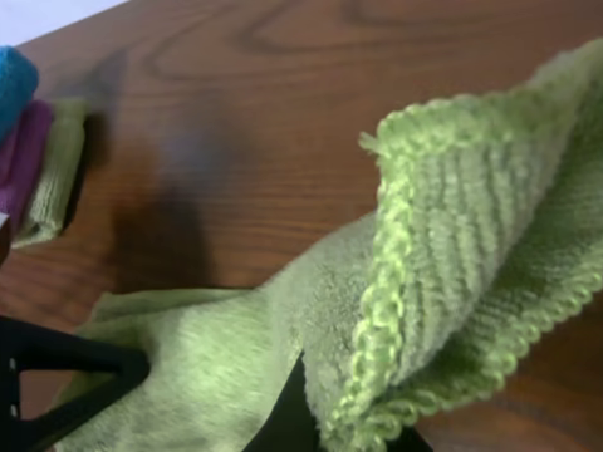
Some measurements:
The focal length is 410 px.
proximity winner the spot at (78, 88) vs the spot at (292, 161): spot at (292, 161)
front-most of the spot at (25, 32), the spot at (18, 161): spot at (18, 161)
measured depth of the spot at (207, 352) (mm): 212
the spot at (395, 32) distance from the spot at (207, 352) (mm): 212
